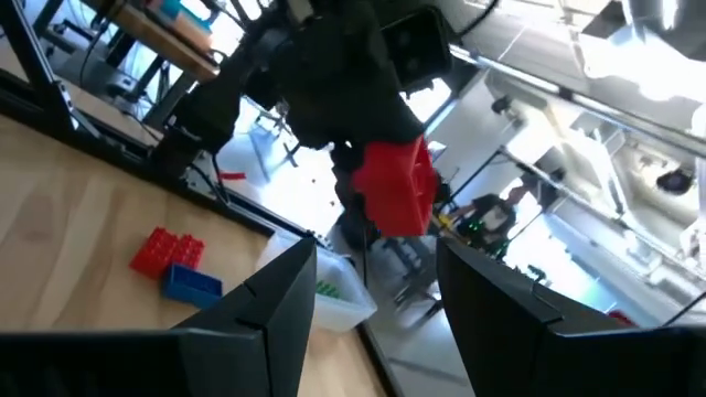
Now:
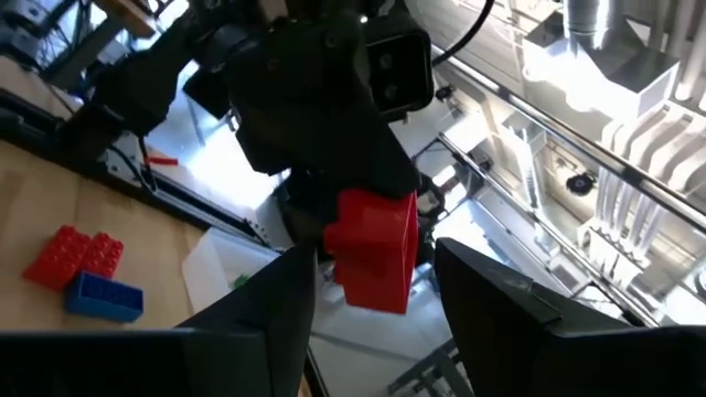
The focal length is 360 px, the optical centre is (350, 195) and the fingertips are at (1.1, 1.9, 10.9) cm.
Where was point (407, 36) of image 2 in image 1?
[420, 14]
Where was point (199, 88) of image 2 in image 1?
[252, 85]
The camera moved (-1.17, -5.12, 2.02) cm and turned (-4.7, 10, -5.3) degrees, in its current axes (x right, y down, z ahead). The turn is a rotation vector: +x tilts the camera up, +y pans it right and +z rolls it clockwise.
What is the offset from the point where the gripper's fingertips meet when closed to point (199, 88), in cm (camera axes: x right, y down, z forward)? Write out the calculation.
In image 1: (252, 85)
Lens distortion: small
Without the rotation = (252, 85) rotated by (4.7, -10, 5.3) degrees = (189, 31)
Disparity in y = 31 - 88 = -57 px
Pixels from centre = 31 - 195 = -164 px
Depth = (focal length * move down - pixels from centre * move ahead) / disparity = (360 * (-5.12) - (-164) * 2.02) / (-57) = (-1843.2 - (-331.28)) / (-57) = -1511.92 / (-57) = 26.5 cm
Right of the camera = (x - centre x) * depth / focal length = (199 - 350) * 26.5 / 360 = -11.1 cm
Down from the camera = (y - centre y) * depth / focal length = (88 - 195) * 26.5 / 360 = -7.9 cm
Offset = (right, down, depth) - fingertips = (-11.1, -7.9, 26.5) - (1.1, 1.9, 10.9) = (-12.2, -9.8, 15.6) cm
Would closing now pinch that exact spot? no
